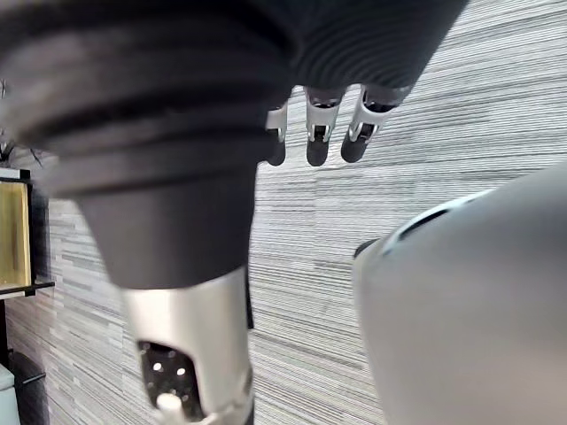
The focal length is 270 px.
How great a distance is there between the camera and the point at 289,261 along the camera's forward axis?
70.3cm

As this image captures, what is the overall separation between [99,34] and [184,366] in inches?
4.06

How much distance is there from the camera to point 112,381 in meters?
1.225

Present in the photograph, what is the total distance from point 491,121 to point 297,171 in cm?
39.3

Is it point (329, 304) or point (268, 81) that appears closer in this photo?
point (268, 81)

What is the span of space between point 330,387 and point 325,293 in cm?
22.7

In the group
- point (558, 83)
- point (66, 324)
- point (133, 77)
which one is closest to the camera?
point (133, 77)

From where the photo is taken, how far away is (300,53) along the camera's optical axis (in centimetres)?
6.8

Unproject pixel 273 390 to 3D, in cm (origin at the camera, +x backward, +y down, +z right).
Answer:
(-73.9, 46.2, -0.8)

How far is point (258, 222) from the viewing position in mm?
756

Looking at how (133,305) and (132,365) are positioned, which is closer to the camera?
(133,305)

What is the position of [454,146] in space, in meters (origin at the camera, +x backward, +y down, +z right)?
(-0.501, -0.143, 0.335)

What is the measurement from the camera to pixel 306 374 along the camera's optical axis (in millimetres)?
683

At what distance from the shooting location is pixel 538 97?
436 mm

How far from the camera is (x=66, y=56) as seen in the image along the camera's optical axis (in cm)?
5.0

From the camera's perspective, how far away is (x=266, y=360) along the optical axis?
0.751 m

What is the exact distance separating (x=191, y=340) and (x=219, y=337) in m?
0.011

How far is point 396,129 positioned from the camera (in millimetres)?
553

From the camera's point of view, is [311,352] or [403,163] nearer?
[403,163]

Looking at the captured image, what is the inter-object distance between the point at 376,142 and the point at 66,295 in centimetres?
175.7

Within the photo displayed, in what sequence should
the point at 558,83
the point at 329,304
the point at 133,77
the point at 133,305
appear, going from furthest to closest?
the point at 329,304 → the point at 558,83 → the point at 133,305 → the point at 133,77

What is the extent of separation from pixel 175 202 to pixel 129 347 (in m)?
1.346

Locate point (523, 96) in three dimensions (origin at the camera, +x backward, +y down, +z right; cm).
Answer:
(-44.6, -21.4, 41.8)
